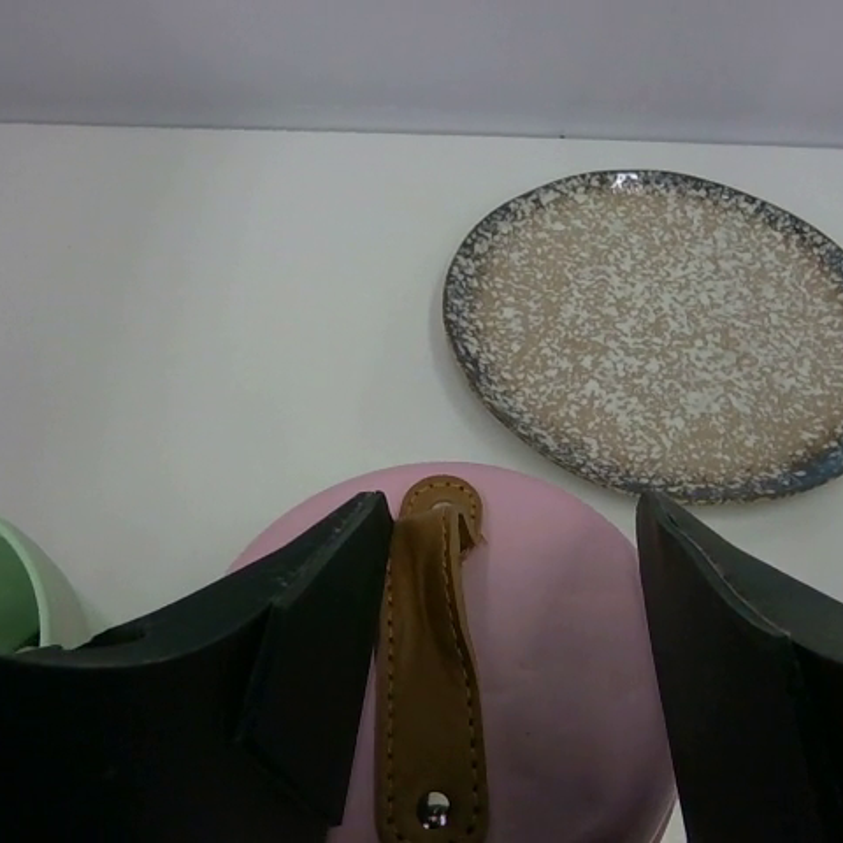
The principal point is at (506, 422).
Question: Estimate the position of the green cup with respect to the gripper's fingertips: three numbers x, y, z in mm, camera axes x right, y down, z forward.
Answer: (-154, 34, 57)

